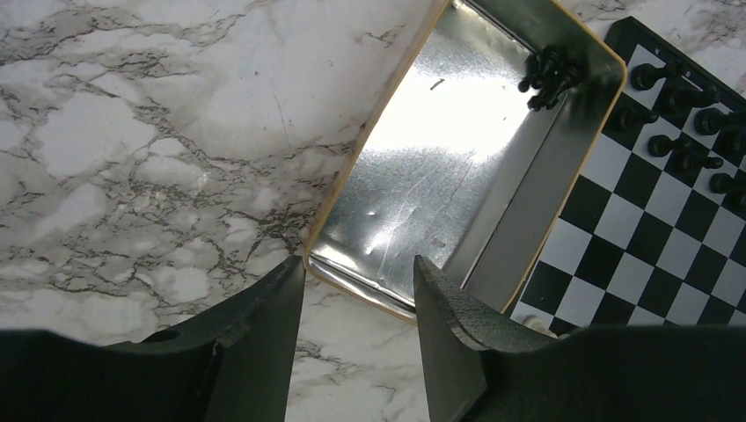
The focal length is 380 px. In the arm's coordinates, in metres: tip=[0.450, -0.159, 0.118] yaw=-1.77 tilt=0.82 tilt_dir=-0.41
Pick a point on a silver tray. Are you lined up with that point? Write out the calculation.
Silver tray: pixel (454, 185)
Going straight down, the gripper lands at: (329, 234)
Error right in the picture ≈ 0.084 m
Error up in the picture ≈ 0.031 m
Picture right, in the arm's axes = (cos(yaw), sin(yaw)) = (cos(-1.77), sin(-1.77)) = (-0.198, -0.980)
Picture up, in the arm's axes = (-sin(yaw), cos(yaw)) = (0.980, -0.198)
Move = error right * picture right + error up * picture up = 0.084 * (-0.198, -0.980) + 0.031 * (0.980, -0.198) = (0.014, -0.088) m
New position = tip + move = (0.450, -0.159) + (0.014, -0.088) = (0.464, -0.247) m
Distance to move = sqrt(0.014^2 + (-0.088)^2) = 0.089 m
Lined up (within 0.02 m)? 0.089 >= 0.02, so no
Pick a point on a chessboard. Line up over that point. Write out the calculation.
Chessboard: pixel (640, 265)
Going straight down, the gripper lands at: (329, 234)
Error right in the picture ≈ 0.229 m
Error up in the picture ≈ -0.027 m
Picture right, in the arm's axes = (cos(yaw), sin(yaw)) = (cos(-1.77), sin(-1.77)) = (-0.198, -0.980)
Picture up, in the arm's axes = (-sin(yaw), cos(yaw)) = (0.980, -0.198)
Move = error right * picture right + error up * picture up = 0.229 * (-0.198, -0.980) + (-0.027) * (0.980, -0.198) = (-0.072, -0.219) m
New position = tip + move = (0.450, -0.159) + (-0.072, -0.219) = (0.378, -0.378) m
Distance to move = sqrt((-0.072)^2 + (-0.219)^2) = 0.231 m
Lined up already (within 0.02 m)? 0.231 >= 0.02, so no
